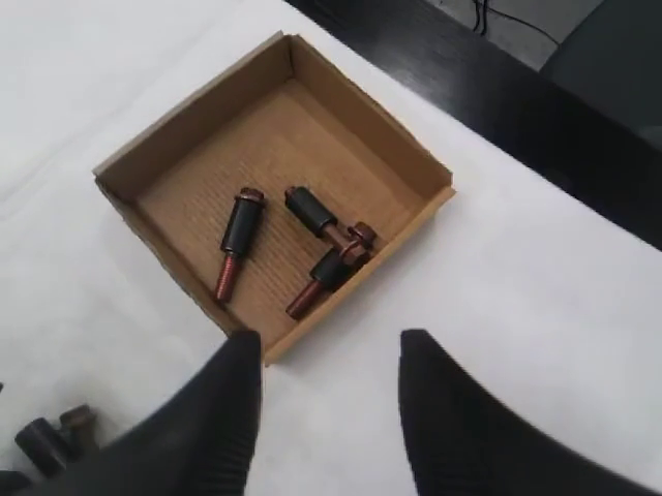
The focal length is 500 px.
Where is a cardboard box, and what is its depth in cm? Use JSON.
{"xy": [281, 121], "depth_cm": 35.1}
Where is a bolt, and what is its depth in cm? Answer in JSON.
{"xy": [249, 202], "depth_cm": 31.7}
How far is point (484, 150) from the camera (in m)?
0.350
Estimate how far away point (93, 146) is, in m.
0.346
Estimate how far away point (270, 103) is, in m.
0.355
